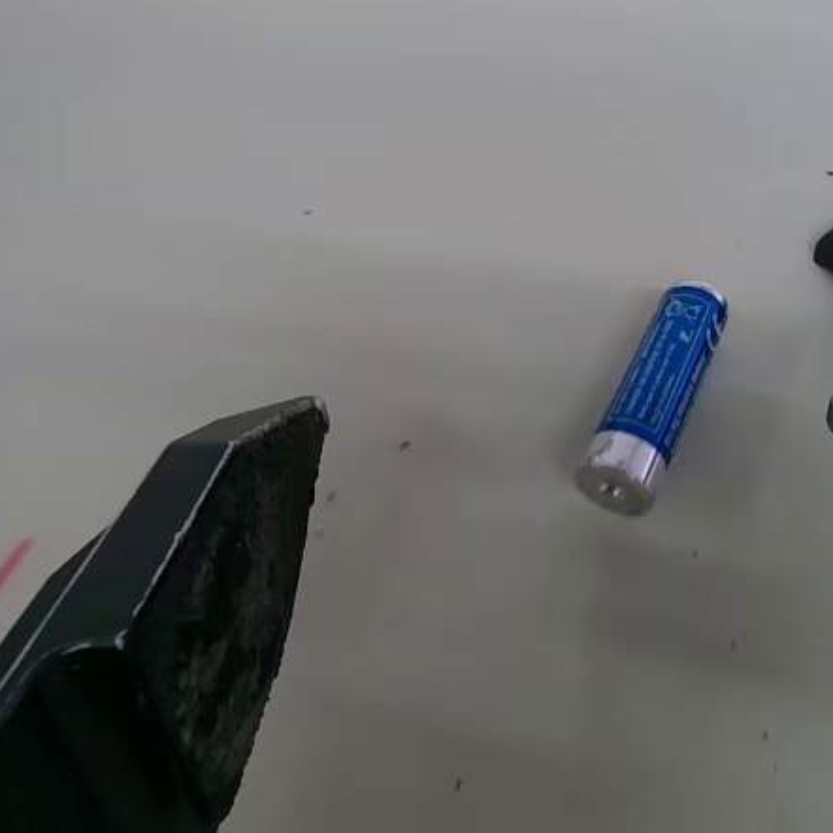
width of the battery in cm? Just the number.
1.3
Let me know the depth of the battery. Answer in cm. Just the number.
13.3
